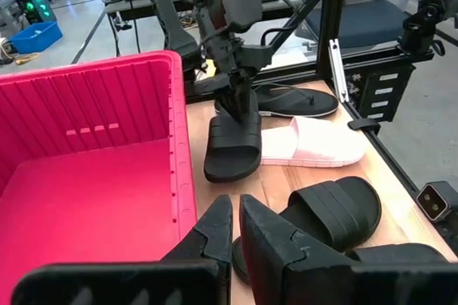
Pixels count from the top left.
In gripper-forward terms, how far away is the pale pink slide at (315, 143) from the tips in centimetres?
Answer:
38.3 centimeters
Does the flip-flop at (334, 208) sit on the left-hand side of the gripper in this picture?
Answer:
No
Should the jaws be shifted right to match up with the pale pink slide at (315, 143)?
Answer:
Yes
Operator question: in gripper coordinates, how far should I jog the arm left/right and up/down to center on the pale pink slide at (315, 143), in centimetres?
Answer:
18.3 centimeters right, 9.6 centimeters down
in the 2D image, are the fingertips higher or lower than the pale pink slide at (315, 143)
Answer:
Lower
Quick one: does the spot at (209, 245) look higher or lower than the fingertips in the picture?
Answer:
Lower
